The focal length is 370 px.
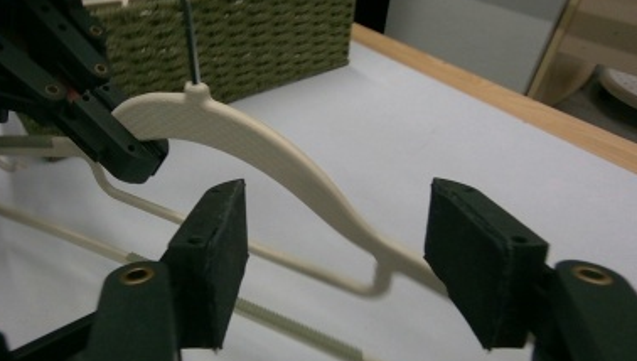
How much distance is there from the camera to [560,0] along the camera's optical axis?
118.8 cm

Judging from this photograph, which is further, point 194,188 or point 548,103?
point 548,103

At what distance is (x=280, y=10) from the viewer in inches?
15.56

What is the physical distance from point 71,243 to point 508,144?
397 millimetres

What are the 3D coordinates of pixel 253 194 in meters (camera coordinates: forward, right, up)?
(0.308, -0.055, -0.012)

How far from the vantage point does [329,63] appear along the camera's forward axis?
47.6cm

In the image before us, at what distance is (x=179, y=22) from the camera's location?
13.30 inches

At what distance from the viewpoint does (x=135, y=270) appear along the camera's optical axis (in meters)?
0.067

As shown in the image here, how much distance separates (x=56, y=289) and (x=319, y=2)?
0.375 meters

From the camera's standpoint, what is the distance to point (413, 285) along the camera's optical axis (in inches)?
9.75

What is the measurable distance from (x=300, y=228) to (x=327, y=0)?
28.4cm

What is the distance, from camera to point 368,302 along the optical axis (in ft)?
0.779

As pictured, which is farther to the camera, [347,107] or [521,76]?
[521,76]

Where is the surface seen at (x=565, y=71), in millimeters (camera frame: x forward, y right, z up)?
(1454, 960, 423)

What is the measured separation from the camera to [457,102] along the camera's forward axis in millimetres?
430

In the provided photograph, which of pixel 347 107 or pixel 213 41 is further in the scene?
pixel 347 107

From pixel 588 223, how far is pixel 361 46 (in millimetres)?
375

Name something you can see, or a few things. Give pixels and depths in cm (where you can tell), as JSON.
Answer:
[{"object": "basket", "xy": [270, 32], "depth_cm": 40.2}, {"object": "hanger", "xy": [278, 154]}]
